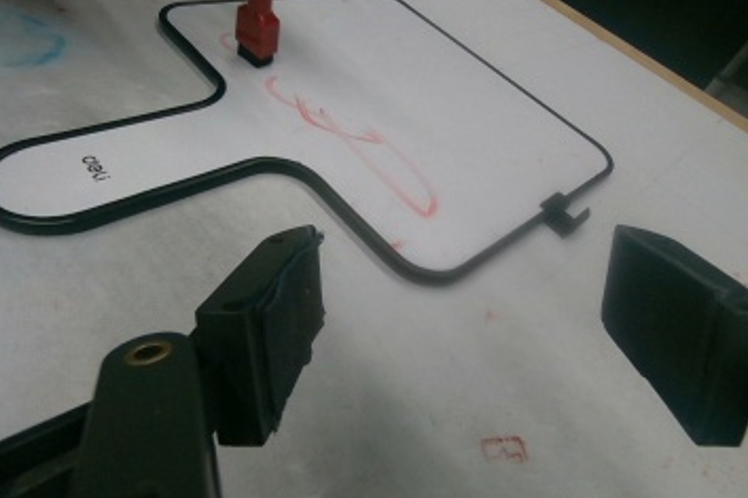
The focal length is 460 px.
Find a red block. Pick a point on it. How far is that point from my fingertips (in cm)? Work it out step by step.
Where the fingertips would meet: at (463, 270), depth ≈ 11.2 cm
Red block: at (259, 30), depth ≈ 20.2 cm
Ahead = object depth - fingertip depth = 20.2 - 11.2 = 9.0 cm
Right of the fingertips ≈ -8.3 cm
Down from the fingertips ≈ -10.0 cm
Distance = √(ahead² + right² + down²) = √(9.0² + (-8.3)² + (-10.0)²) = 15.8 cm
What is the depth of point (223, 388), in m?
0.067
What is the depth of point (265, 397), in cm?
7.0
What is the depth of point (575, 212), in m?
0.218
